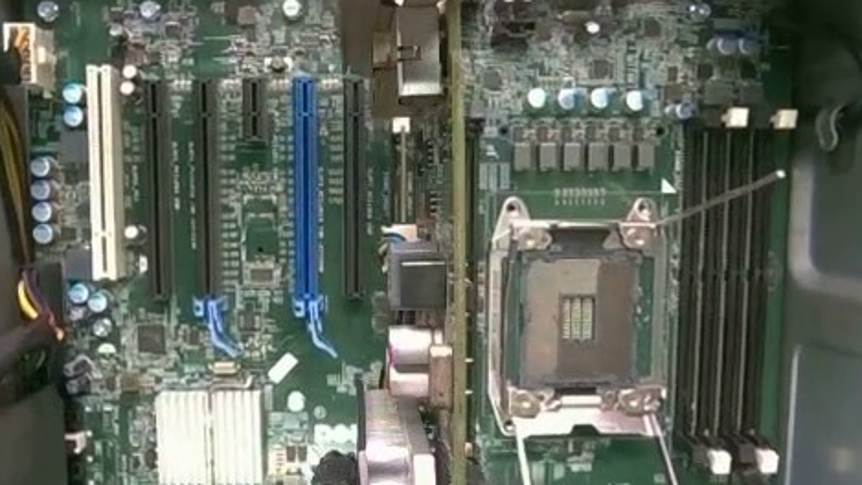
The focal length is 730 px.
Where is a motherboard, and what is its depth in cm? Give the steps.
Pixel: (228, 204)
Edges: (45, 260), (782, 243)
Apparent size = √((782 - 45)² + (260 - 243)²) = 737 px
True size ≈ 31.6 cm
Distance = focal length × true size / apparent size = 730 × 31.6 / 737 = 31.3 cm
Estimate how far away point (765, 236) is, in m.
0.31
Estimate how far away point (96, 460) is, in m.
0.31
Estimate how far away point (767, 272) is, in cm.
31.0
